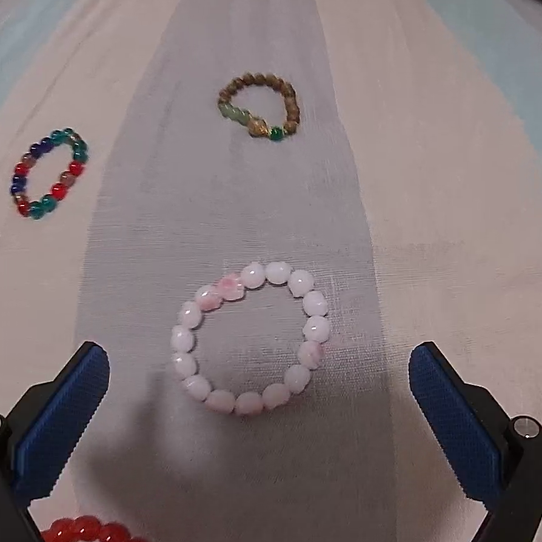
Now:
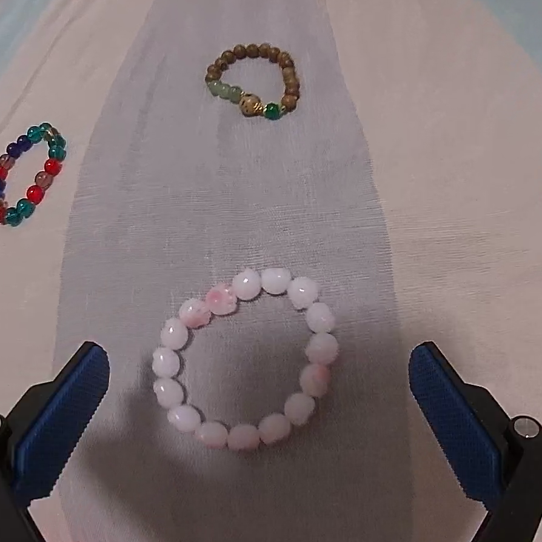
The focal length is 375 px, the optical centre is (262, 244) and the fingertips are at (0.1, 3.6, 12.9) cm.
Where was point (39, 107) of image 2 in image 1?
[60, 113]
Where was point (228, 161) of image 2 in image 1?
[238, 174]
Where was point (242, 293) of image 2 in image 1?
[249, 282]
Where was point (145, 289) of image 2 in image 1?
[163, 278]
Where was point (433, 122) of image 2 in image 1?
[414, 149]
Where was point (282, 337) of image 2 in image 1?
[282, 320]
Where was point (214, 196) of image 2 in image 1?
[225, 202]
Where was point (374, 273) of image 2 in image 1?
[361, 272]
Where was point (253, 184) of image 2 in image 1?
[259, 194]
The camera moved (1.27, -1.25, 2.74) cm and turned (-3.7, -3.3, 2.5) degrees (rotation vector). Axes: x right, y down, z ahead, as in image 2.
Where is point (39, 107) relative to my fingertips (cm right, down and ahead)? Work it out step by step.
In image 1: (60, 113)
Lens distortion: too large to triangulate
Depth by eye ≈ 21.7 cm
Right of the camera ≈ -15.7 cm
Down from the camera ≈ -9.6 cm
From the fingertips = (right, down, depth) − fingertips = (-15.7, -9.6, 21.7) − (0.1, 3.6, 12.9) = (-15.8, -13.2, 8.8) cm
Between the fingers? no
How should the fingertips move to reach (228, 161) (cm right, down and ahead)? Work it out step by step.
In image 1: (238, 174)
Lens distortion: small
With the camera's turn undone = (238, 174) rotated by (3.7, 3.3, -2.5) degrees = (256, 149)
Disparity in x = 256 − 228 = 28 px
Pixels from centre = 256 − 262 = -6 px
Depth = (focal length × move right − pixels from centre × move ahead) ÷ disparity = (375 × 1.27 − (-6) × 2.74) ÷ 28 = (476.25 − (-16.44)) ÷ 28 = 492.69 ÷ 28 = 17.6 cm
Right of the camera = (x − centre x) × depth ÷ focal length = (228 − 262) × 17.6 ÷ 375 = -1.6 cm
Down from the camera = (y − centre y) × depth ÷ focal length = (161 − 244) × 17.6 ÷ 375 = -3.9 cm
From the fingertips = (right, down, depth) − fingertips = (-1.6, -3.9, 17.6) − (0.1, 3.6, 12.9) = (-1.7, -7.5, 4.7) cm
Between the fingers? no
